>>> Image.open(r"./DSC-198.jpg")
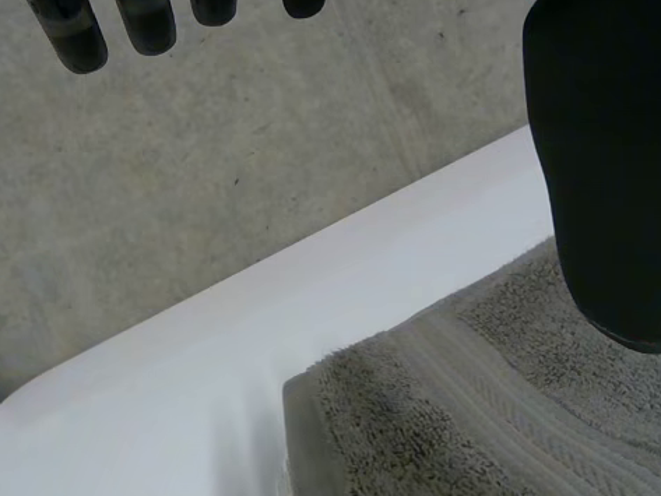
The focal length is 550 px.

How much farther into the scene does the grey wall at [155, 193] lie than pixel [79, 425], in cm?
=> 13.3 centimeters
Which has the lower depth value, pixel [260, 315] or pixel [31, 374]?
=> Pixel [260, 315]
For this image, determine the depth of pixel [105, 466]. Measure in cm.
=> 40.6 centimeters
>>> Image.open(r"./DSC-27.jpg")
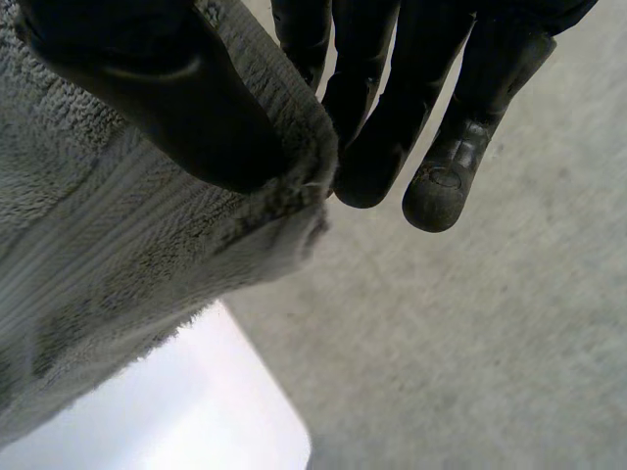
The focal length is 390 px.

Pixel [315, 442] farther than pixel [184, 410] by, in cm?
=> 21.0 centimeters
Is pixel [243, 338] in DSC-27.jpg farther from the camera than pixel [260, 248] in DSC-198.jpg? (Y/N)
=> Y
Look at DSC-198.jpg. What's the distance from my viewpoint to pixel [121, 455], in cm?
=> 41.2 centimeters
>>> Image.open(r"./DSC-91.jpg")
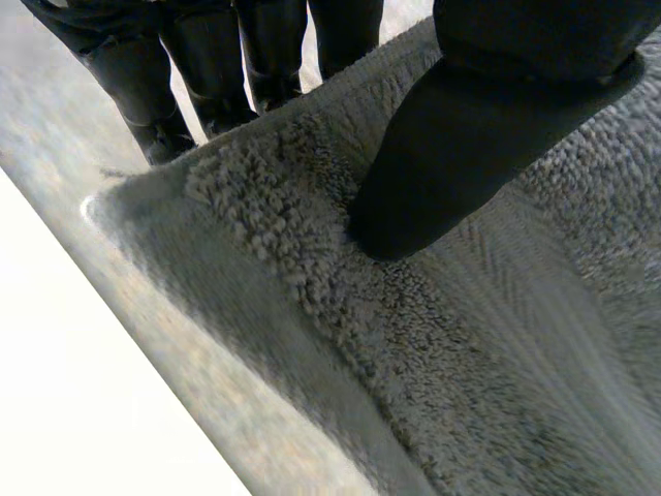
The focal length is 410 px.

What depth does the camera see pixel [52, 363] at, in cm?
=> 71.4 centimeters
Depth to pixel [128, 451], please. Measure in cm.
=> 70.0 centimeters
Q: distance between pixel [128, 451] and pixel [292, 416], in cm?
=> 29.1 centimeters
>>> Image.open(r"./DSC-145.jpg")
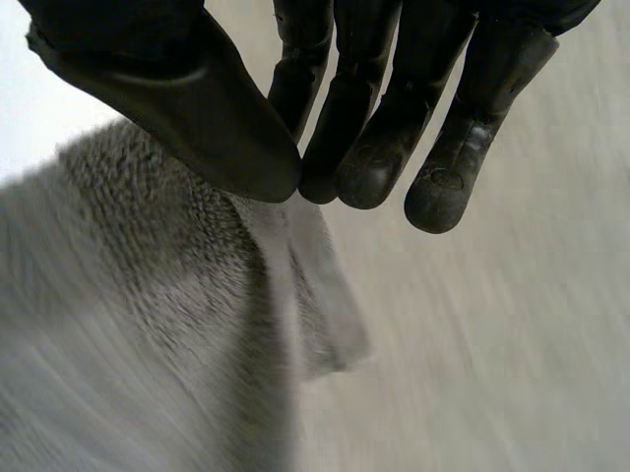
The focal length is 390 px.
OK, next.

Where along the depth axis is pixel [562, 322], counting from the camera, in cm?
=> 49.3 centimeters
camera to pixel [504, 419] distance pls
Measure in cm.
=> 50.3 centimeters
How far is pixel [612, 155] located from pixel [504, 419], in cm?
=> 36.7 centimeters
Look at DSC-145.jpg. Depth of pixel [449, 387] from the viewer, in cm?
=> 52.2 centimeters
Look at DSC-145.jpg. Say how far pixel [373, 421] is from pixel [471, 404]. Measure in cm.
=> 13.4 centimeters
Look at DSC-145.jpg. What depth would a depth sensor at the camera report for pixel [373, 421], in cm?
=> 54.4 centimeters
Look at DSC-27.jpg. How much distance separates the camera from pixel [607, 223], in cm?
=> 62.3 centimeters
